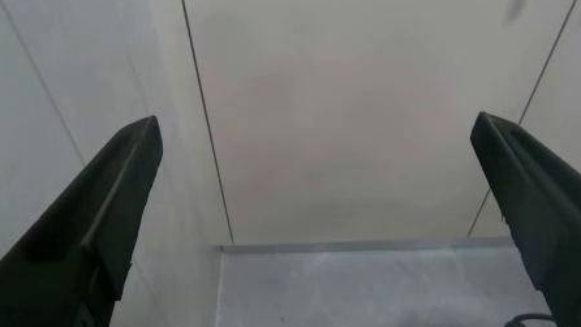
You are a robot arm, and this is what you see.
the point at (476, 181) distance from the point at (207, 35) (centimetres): 40
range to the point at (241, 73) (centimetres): 48
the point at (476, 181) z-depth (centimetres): 58
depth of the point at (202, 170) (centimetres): 60
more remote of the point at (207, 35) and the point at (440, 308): point at (440, 308)
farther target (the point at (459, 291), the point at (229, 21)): point at (459, 291)
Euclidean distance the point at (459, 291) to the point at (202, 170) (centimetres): 49
